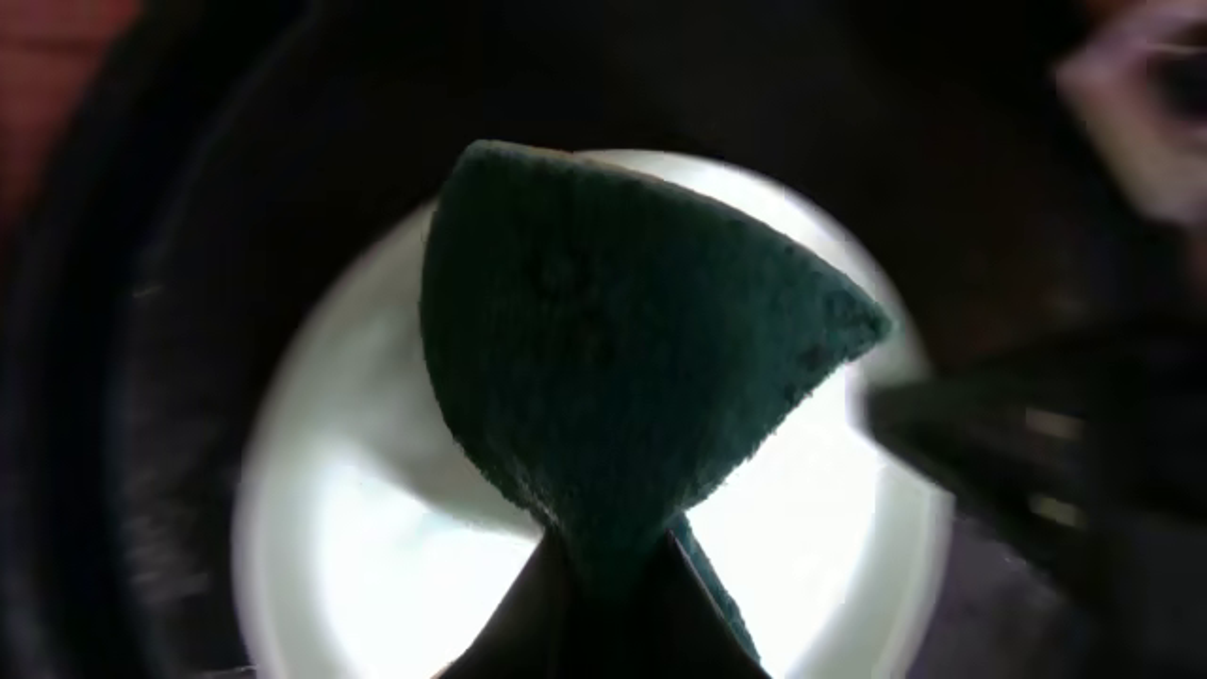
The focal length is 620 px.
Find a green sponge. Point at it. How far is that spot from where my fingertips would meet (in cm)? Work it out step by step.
Where the fingertips would meet: at (602, 557), depth ≈ 9.5 cm
Green sponge: at (634, 321), depth ≈ 8.1 cm
Forward = object depth - fingertip depth = 8.1 - 9.5 = -1.4 cm
Right of the fingertips ≈ 0.4 cm
Down from the fingertips ≈ -3.6 cm
Total distance = √(forward² + right² + down²) = √((-1.4)² + 0.4² + (-3.6)²) = 3.9 cm
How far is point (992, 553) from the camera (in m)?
0.21
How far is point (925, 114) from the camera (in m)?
0.20
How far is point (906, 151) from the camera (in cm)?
19.9
